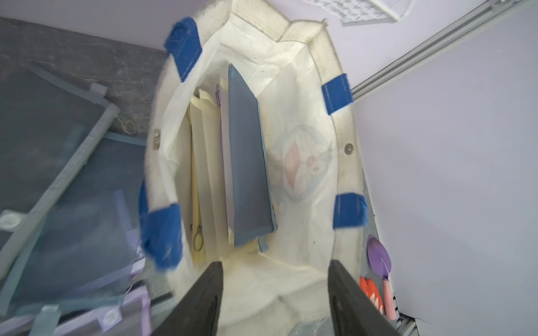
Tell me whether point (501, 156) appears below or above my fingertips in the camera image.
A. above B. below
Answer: A
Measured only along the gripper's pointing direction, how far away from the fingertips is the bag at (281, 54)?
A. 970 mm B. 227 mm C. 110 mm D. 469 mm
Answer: B
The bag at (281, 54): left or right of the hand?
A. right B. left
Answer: A
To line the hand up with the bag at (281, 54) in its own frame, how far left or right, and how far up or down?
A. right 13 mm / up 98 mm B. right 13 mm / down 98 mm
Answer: A
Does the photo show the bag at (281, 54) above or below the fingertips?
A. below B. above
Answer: B
